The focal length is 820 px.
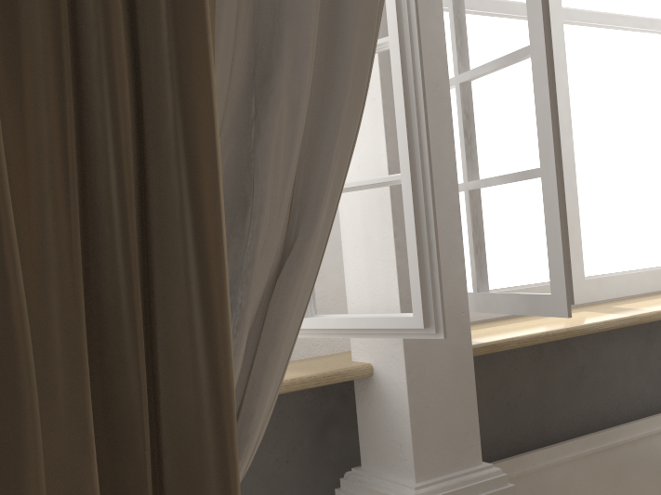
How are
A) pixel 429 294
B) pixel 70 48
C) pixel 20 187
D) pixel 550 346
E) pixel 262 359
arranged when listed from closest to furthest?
pixel 20 187 → pixel 70 48 → pixel 262 359 → pixel 429 294 → pixel 550 346

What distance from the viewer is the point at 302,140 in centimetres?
132

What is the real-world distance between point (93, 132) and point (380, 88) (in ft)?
2.92

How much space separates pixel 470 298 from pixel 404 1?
2.71 ft

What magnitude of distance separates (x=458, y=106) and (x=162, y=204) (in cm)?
123

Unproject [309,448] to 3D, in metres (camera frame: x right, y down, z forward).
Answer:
(-0.05, 0.51, 2.08)

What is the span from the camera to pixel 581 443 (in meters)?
2.48

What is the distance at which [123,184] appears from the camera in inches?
40.2

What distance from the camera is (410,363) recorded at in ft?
5.92

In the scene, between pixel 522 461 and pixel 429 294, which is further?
pixel 522 461

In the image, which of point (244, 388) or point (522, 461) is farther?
point (522, 461)

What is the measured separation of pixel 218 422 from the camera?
102cm

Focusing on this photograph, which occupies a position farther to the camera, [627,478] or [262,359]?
[627,478]

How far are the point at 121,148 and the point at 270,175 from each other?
25 cm

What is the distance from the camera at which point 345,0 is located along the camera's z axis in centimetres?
132

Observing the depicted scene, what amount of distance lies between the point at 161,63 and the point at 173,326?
336 mm

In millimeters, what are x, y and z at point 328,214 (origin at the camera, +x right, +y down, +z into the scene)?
(-3, -52, 1282)

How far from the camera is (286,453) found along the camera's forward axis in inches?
80.3

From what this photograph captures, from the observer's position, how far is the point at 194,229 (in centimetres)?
102

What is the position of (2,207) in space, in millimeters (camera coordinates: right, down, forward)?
(-360, -44, 895)

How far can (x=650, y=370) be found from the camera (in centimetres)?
285

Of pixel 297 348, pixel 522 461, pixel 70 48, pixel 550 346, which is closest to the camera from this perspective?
pixel 70 48

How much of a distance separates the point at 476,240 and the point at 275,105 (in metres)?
1.02
